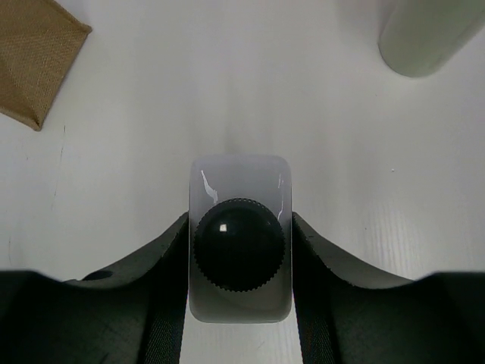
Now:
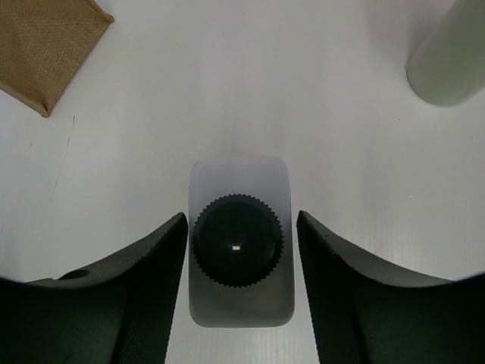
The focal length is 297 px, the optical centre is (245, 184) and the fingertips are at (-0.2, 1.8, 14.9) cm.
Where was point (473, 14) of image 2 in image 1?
out of view
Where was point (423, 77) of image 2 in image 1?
[393, 51]
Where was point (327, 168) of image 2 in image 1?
[318, 153]
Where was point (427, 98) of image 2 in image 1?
[401, 71]
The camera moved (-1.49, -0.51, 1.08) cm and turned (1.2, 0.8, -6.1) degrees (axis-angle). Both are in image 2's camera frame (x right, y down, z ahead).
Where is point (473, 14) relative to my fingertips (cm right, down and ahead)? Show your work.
Same point in image 1: out of view, so can't triangulate
Depth ≈ 19.8 cm
Right of the camera ≈ 15.3 cm
Down from the camera ≈ -11.5 cm
Offset = (right, down, depth) - fingertips = (15.3, -11.5, 19.8) - (-0.2, 1.8, 14.9) = (15.5, -13.3, 4.9) cm
Between the fingers? no
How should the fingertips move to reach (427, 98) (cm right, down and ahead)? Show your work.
Same point in image 1: (401, 71)
Lens distortion: small
Without the rotation = (401, 71) rotated by (-1.2, -0.8, 6.1) degrees = (405, 96)
Parallax in x = 405 - 427 = -22 px
Pixels from centre = 405 - 245 = 160 px
Depth = (focal length · move right - pixels from centre · move ahead) / parallax = (297 · (-1.49) - 160 · 1.08) / (-22) = (-442.53 - 172.8) / (-22) = -615.33 / (-22) = 28.0 cm
Right of the camera ≈ 17.4 cm
Down from the camera ≈ -8.2 cm
Offset = (right, down, depth) - fingertips = (17.4, -8.2, 28.0) - (-0.2, 1.8, 14.9) = (17.6, -10.0, 13.1) cm
Between the fingers? no
